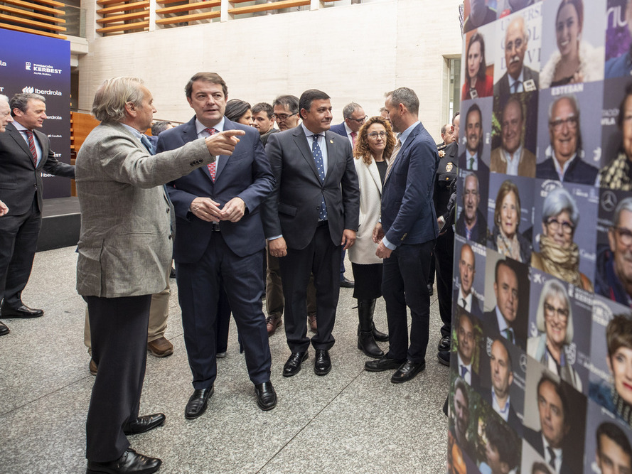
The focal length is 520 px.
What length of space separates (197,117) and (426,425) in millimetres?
1790

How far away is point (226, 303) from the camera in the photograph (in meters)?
2.93

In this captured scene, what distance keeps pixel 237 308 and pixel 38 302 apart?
2.52 metres

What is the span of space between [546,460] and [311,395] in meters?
1.77

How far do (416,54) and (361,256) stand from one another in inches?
255

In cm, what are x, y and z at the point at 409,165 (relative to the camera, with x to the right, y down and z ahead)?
(47, -36, 264)

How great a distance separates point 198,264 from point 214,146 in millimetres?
833

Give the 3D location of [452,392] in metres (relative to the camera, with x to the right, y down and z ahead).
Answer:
(0.37, 0.42, 1.41)

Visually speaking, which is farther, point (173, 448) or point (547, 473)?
point (173, 448)

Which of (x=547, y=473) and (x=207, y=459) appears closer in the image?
(x=547, y=473)

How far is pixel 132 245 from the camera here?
75.5 inches

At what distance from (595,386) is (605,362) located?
53 mm

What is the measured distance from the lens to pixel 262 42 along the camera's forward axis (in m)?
10.2

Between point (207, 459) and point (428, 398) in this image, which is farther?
point (428, 398)

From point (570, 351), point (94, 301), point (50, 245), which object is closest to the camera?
point (570, 351)

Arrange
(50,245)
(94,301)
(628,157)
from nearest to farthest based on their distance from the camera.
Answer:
1. (628,157)
2. (94,301)
3. (50,245)

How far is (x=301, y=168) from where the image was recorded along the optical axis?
2.88 metres

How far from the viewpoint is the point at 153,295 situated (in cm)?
316

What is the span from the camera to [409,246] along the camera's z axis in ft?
8.93

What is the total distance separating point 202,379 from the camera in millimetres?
2565

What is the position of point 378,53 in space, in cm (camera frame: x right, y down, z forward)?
(108, -318, 902)

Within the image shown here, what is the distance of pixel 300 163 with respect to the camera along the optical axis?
2.88m

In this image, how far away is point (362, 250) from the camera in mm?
3190
